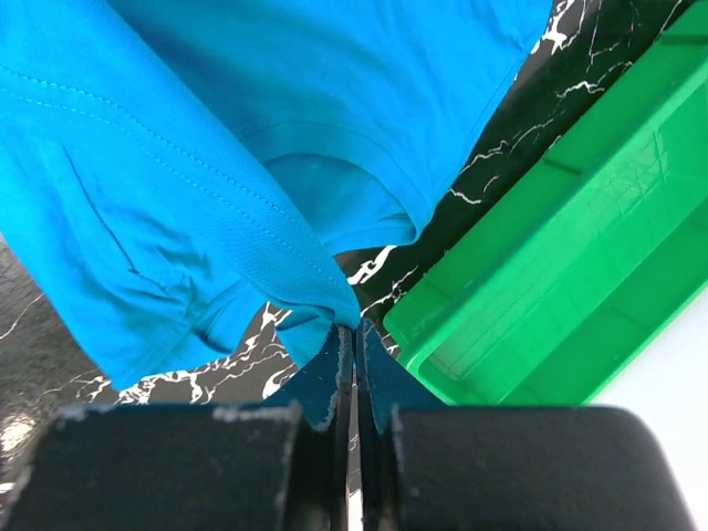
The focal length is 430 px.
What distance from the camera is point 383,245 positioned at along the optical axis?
0.941 ft

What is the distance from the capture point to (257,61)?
0.709ft

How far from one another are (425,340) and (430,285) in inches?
2.05

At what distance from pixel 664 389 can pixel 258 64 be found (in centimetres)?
45.7

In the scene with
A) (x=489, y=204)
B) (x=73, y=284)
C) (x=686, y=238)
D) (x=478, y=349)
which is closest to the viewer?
(x=73, y=284)

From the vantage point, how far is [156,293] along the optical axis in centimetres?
23.6

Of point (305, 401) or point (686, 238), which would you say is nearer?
point (305, 401)

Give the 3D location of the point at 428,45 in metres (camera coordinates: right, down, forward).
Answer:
(0.041, -0.130, 0.249)

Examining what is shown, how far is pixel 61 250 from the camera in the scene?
0.689ft

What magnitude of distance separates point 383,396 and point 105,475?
0.056m

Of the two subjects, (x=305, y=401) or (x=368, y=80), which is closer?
(x=305, y=401)

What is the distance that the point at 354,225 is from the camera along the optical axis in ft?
0.893

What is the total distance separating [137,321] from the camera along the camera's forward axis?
0.235m

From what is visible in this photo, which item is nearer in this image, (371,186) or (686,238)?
(371,186)

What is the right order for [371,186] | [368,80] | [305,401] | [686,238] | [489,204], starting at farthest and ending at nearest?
[686,238] > [489,204] > [371,186] > [368,80] > [305,401]

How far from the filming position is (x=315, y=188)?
0.261m

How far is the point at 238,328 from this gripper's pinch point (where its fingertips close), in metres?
0.144

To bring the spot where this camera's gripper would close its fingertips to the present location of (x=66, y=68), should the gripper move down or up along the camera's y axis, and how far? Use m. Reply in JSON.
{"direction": "up", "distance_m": 0.083}

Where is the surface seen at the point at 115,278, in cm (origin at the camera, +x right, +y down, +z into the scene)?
(-12.7, 0.4, 22.5)

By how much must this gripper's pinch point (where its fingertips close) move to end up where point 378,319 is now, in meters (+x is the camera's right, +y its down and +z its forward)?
(0.018, 0.019, 0.189)

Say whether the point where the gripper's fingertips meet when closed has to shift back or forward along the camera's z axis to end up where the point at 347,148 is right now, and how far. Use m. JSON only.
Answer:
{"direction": "forward", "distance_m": 0.103}

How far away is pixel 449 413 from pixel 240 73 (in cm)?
22.2

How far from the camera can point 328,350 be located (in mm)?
111

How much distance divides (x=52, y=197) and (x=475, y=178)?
25.7 cm

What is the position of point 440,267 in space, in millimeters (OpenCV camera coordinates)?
(62, -2, 325)

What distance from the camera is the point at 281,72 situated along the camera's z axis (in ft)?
0.734

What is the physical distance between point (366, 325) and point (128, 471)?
0.106m
